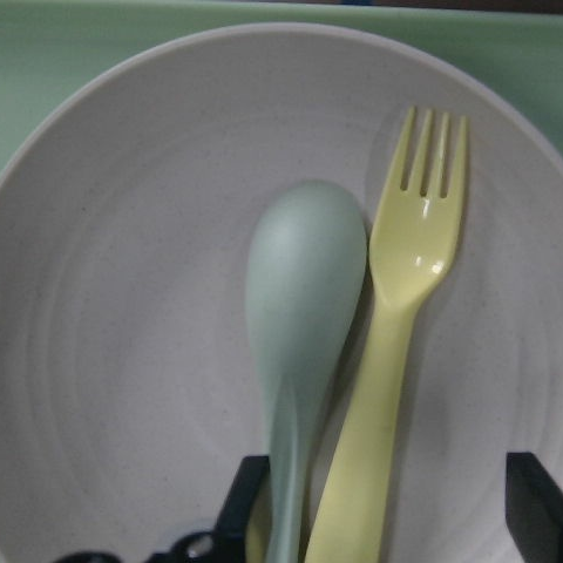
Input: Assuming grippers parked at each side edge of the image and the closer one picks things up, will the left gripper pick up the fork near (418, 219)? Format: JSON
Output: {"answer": "no"}
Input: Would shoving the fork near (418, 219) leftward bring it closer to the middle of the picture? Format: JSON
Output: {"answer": "yes"}
